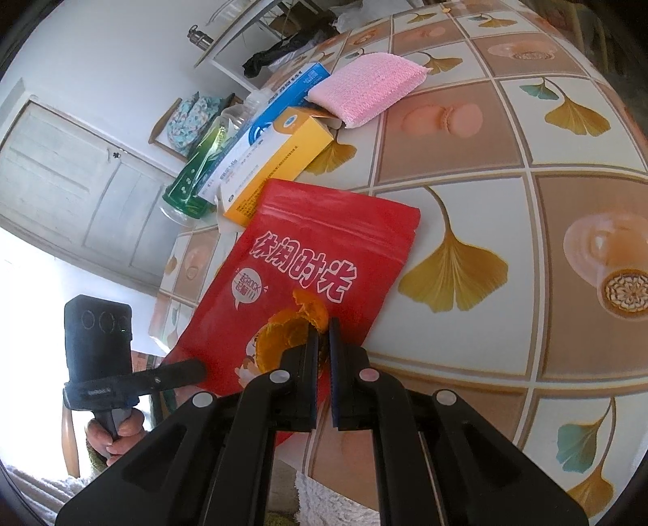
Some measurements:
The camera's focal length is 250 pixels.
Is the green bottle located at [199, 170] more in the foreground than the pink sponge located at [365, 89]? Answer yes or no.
No.
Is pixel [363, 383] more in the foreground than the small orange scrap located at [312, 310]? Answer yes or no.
Yes.
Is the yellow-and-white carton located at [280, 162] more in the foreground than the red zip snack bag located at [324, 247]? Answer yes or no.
No.
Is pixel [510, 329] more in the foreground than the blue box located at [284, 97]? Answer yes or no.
Yes.
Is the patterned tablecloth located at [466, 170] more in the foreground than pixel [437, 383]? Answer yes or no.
No.
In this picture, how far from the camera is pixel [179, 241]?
Somewhere near 37.7 cm.
